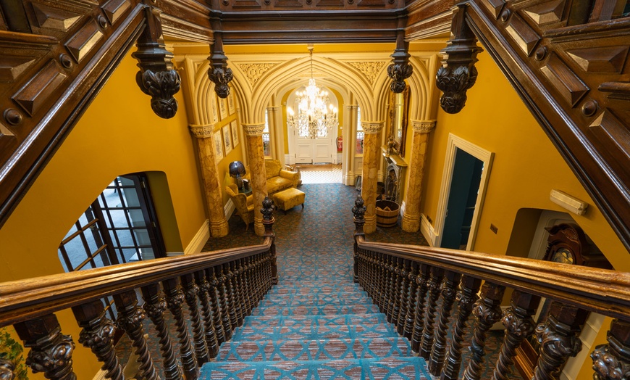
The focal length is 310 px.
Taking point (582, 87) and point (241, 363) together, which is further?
point (241, 363)

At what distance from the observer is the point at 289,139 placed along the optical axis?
1281 centimetres

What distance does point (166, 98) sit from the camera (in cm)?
181

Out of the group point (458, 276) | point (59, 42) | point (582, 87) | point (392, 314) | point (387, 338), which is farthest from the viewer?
point (392, 314)

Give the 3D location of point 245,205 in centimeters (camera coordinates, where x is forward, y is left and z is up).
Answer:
(759, 171, -39)

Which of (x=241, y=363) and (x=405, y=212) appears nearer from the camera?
(x=241, y=363)

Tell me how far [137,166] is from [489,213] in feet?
16.6

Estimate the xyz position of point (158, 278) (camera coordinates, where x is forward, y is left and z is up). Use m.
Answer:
(1.18, 0.60, -0.34)

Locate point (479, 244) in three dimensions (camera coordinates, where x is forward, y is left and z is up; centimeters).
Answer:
(459, -247, -82)

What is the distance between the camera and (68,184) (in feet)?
10.2

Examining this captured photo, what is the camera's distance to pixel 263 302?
3.85 meters

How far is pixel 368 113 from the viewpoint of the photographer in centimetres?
714

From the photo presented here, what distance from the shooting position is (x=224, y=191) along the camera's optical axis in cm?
816

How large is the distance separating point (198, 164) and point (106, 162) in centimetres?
301

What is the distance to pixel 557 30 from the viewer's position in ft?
3.26

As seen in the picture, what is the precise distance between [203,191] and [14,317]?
6592mm

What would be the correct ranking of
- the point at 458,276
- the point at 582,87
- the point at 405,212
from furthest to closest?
the point at 405,212
the point at 458,276
the point at 582,87

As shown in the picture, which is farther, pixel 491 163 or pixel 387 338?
pixel 491 163

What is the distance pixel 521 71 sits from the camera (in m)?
1.16

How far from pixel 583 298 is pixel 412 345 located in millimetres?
1402

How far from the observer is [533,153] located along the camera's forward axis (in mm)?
3318

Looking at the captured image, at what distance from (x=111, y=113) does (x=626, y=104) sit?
15.2 ft

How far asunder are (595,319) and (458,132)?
11.1 feet
